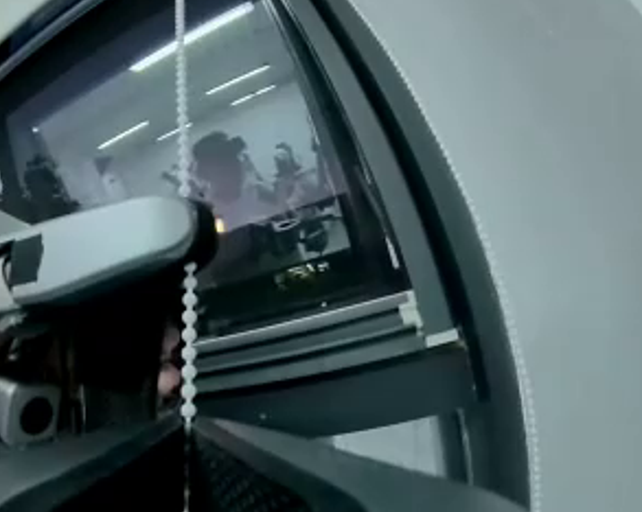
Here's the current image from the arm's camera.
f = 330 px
Prompt: farther from camera: pixel <356, 110> than pixel <478, 311>? (Y/N)
Response: Y.

Prompt: Would you say pixel <439, 156> is behind pixel <169, 222>, depth-wise, from the camera's view? (Y/N)
Response: Y.

Prompt: What's the distance to pixel <443, 145> from the camera position, in centimetres? A rough figure will do. Number only.
Response: 35

Prompt: What distance is pixel <406, 92> from the camera at, in centimetres? A rough figure will do. Number only.
Response: 37

Prompt: Is pixel <222, 318> less than 60 cm out from the lens? (Y/N)
Response: Y.

Prompt: dist pixel <478, 311> to pixel <356, 110>, in centimetres? A rough figure will do. Number only.
Response: 25

